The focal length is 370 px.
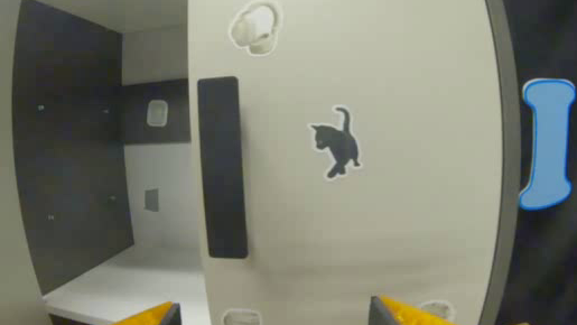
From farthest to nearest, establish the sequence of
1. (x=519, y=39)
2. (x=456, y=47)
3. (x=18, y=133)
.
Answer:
1. (x=519, y=39)
2. (x=18, y=133)
3. (x=456, y=47)

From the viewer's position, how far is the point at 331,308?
0.912ft

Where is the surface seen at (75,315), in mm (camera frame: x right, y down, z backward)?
(-262, 219, -351)

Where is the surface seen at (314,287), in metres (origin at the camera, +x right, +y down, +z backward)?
(0.022, 0.116, -0.278)

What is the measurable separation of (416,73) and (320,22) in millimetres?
83

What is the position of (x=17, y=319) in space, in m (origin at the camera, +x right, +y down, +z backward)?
(-0.312, 0.211, -0.288)

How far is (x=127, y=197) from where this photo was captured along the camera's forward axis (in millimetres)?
615

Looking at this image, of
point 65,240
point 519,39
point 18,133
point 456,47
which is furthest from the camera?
point 519,39

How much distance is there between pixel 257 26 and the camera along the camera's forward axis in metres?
0.259

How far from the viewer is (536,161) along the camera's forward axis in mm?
565

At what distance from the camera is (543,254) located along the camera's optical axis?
1.882 ft

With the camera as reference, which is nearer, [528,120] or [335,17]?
[335,17]

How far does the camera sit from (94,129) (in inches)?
20.24

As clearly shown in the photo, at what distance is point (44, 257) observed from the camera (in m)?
0.376

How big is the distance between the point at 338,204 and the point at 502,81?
0.554 feet

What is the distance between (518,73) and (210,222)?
62.9cm

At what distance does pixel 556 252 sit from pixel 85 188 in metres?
0.888

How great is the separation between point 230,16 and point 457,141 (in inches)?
8.16

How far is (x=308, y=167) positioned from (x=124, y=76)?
0.495m

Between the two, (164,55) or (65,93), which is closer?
(65,93)

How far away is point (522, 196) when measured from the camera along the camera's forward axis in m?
0.573

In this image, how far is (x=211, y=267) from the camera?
0.288 m
